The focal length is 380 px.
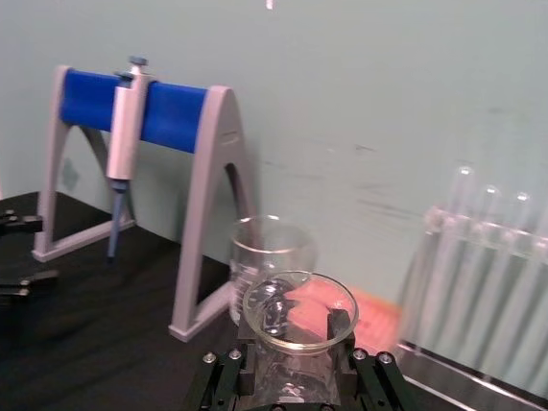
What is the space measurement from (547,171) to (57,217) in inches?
28.91

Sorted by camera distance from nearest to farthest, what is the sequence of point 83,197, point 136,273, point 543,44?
point 543,44 < point 136,273 < point 83,197

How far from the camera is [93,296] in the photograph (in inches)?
19.18

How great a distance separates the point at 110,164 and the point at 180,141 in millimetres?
87

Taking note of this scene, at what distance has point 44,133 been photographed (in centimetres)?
77.5

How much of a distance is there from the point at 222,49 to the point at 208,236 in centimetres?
26.9

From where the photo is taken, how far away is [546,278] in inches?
13.48

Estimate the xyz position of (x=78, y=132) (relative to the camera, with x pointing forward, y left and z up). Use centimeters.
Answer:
(70.8, 36.7, 13.6)

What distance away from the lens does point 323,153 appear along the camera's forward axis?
435 millimetres

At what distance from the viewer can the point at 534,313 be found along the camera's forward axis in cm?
35.8

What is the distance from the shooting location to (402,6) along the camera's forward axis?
344 mm

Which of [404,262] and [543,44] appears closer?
[543,44]

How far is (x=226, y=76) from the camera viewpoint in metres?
0.477

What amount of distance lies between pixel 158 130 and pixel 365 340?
0.314 m

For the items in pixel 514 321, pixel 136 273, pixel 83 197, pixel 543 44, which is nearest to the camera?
pixel 543 44

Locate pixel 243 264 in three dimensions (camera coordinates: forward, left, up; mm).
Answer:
(411, 33, -64)

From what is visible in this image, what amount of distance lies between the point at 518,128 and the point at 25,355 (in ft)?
1.719

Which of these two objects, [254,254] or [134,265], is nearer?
[254,254]

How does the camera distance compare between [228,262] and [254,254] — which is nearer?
[254,254]

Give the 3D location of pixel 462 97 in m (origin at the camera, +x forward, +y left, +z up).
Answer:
(0.341, -0.171, 0.098)

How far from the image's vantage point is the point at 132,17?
0.537 metres

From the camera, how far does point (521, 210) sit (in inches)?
13.29

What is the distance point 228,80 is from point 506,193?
1.104ft
